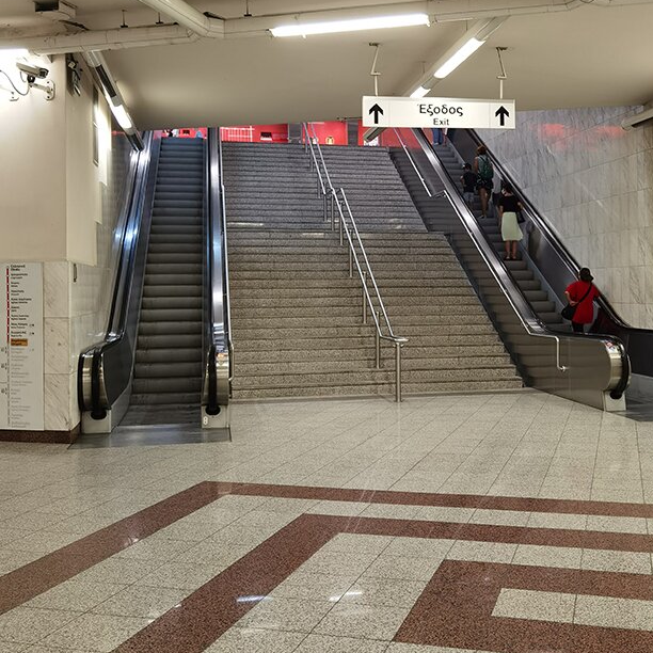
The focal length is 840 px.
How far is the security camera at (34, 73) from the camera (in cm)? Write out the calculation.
Edge pixels: (16, 65), (49, 74)
True span ≈ 30.3 cm
Span in the image = √((49 - 16)² + (74 - 65)²) = 34 px
Distance = focal length × true span / span in the image = 840 × 30.3 / 34 = 748.6 cm
